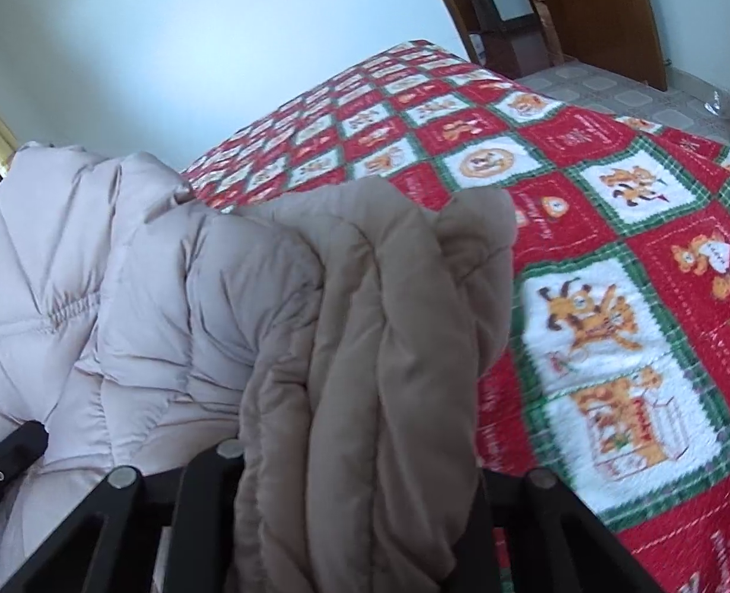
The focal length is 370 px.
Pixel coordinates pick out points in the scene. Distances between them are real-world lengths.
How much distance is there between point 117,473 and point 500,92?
1.706 feet

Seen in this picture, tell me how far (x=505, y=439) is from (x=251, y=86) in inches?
86.85

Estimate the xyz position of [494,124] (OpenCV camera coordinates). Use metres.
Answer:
(0.149, -0.189, 0.354)

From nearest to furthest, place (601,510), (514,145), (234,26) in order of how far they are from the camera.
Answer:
(601,510) < (514,145) < (234,26)

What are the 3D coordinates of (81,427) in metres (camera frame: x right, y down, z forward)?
(-0.117, 0.057, 0.110)

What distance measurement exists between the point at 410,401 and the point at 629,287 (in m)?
0.180

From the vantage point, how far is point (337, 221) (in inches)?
4.05

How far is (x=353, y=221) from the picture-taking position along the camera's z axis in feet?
0.336

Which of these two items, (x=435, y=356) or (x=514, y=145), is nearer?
(x=435, y=356)

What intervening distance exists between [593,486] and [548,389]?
0.185ft

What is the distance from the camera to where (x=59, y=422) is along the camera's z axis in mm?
115

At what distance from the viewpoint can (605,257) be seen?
19.1cm

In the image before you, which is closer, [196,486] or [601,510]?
[196,486]

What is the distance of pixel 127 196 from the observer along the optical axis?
0.116 m

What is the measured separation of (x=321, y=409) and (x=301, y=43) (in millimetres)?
2183

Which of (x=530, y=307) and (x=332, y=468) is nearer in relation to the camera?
(x=332, y=468)

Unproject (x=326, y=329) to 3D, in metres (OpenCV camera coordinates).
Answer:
(-0.009, 0.008, 0.087)

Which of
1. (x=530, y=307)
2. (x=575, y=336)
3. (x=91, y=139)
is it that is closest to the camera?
(x=575, y=336)

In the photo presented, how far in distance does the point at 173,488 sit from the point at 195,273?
70 millimetres

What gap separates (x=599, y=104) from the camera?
137.3 cm

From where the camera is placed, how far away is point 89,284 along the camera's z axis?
0.123m

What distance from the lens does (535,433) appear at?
151 mm

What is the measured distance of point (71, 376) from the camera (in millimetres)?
122
